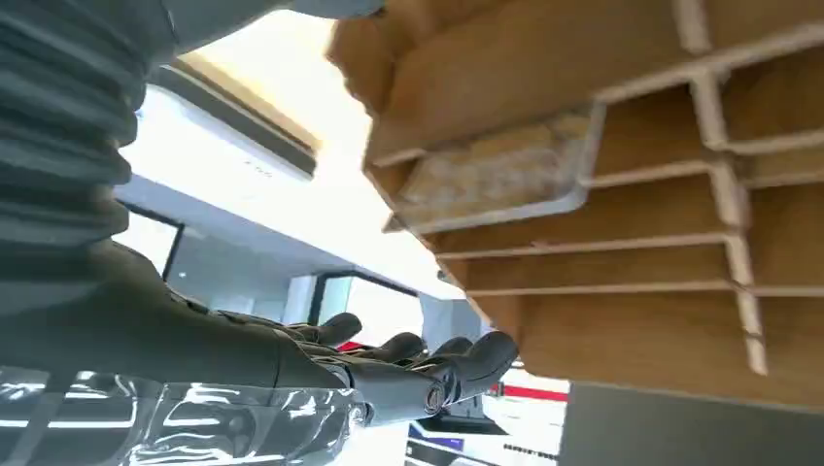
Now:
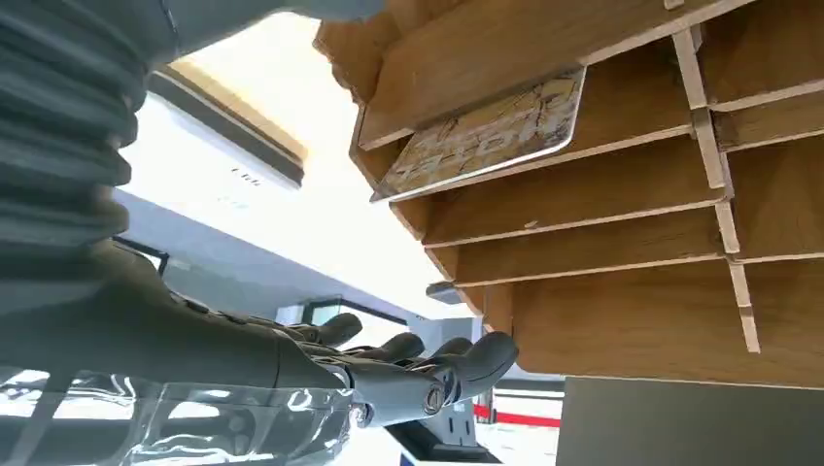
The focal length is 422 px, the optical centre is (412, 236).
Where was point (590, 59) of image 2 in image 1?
[607, 97]
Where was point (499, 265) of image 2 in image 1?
[508, 276]
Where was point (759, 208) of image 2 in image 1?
[773, 238]
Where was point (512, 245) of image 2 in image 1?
[522, 256]
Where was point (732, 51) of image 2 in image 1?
[755, 88]
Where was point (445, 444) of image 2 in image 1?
[452, 415]
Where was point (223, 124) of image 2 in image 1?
[236, 118]
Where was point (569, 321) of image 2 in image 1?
[576, 329]
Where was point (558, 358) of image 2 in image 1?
[563, 365]
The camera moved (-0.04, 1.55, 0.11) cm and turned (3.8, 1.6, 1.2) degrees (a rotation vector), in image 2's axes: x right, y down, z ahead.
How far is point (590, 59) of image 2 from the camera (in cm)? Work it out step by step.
Match in image 1: (607, 97)
Lens distortion: small
With the camera's turn undone = (607, 97) rotated by (-3.8, -1.6, -1.2) degrees = (587, 125)
Shift in y = 125 − 59 = 66 px
Pixels from centre = 125 − 236 = -111 px
Depth = (focal length × move down − pixels from centre × move ahead) ÷ shift = (422 × 1.55 − (-111) × 0.11) ÷ 66 = (654.1 − (-12.21)) ÷ 66 = 666.31 ÷ 66 = 10.1 cm
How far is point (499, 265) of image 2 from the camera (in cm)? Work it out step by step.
Match in image 1: (508, 276)
Lens distortion: small
With the camera's turn undone = (508, 276) rotated by (-3.8, -1.6, -1.2) degrees = (498, 302)
Shift in y = 302 − 265 = 37 px
Pixels from centre = 302 − 236 = 66 px
Depth = (focal length × move down − pixels from centre × move ahead) ÷ shift = (422 × 1.55 − 66 × 0.11) ÷ 37 = (654.1 − 7.26) ÷ 37 = 646.84 ÷ 37 = 17.5 cm
